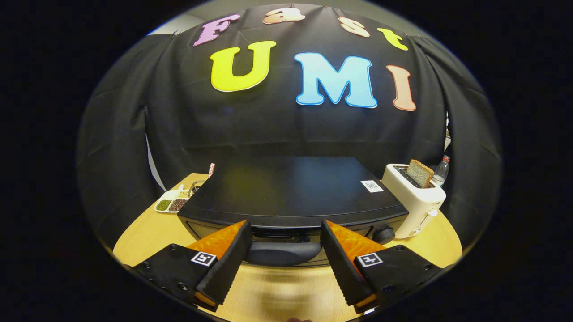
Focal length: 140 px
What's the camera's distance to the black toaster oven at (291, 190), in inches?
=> About 8.2 inches.
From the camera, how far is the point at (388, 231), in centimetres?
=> 13.8 centimetres or so.
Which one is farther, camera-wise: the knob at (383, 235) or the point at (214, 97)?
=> The point at (214, 97), it's more distant.
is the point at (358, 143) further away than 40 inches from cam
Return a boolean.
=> false
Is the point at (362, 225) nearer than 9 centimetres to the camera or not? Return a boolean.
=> false
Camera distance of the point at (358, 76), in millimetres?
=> I'd estimate 446 millimetres.
